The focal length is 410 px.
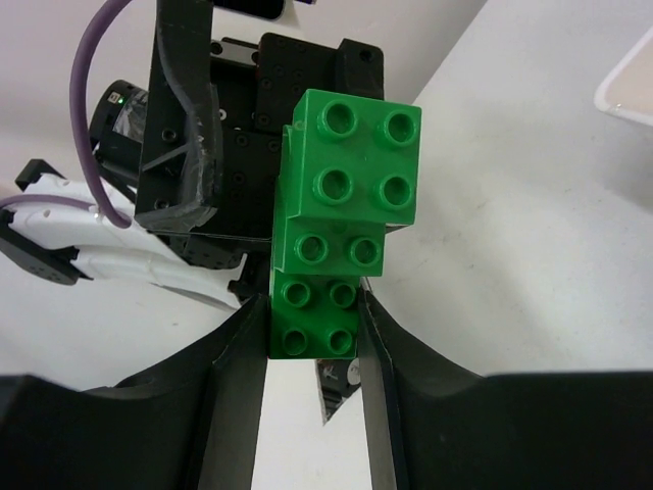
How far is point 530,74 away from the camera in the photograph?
409 millimetres

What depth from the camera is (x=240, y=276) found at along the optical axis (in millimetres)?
417

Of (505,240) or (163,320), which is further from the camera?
(163,320)

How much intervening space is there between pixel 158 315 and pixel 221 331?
861 mm

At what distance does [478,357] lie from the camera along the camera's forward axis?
0.319m

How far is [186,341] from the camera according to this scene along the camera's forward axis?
0.935 m

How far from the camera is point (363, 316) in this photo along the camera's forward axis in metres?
0.119

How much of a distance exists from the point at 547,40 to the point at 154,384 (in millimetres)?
485

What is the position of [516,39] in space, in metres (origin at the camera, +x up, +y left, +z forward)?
(0.237, -0.214, 0.453)

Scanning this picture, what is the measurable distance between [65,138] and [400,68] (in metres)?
0.532

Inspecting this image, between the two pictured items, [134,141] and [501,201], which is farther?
[501,201]

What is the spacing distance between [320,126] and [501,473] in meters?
0.085

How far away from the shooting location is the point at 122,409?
0.044 metres

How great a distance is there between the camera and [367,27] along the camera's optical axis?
60.9cm

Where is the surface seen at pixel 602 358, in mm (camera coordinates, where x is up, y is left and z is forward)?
(-67, -166, 242)

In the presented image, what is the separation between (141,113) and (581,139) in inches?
12.82

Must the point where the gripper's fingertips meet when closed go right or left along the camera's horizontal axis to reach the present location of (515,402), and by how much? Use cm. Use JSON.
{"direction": "right", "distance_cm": 2.0}

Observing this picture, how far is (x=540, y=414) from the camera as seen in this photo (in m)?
0.031

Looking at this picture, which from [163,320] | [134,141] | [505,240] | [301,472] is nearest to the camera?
[134,141]

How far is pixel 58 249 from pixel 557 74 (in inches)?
20.86

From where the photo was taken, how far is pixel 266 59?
19.3 centimetres

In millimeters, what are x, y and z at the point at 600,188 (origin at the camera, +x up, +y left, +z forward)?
(43, -197, 289)

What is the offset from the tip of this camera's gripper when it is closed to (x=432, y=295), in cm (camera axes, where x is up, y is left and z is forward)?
(-2.7, -10.7, 24.6)

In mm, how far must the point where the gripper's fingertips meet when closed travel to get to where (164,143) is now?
89

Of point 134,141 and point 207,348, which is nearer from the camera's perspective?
point 207,348

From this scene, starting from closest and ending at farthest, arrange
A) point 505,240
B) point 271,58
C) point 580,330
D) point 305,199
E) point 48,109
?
point 305,199 < point 271,58 < point 580,330 < point 505,240 < point 48,109

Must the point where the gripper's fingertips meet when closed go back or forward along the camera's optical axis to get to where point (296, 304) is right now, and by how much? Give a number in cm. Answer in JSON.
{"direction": "back", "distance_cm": 2.0}
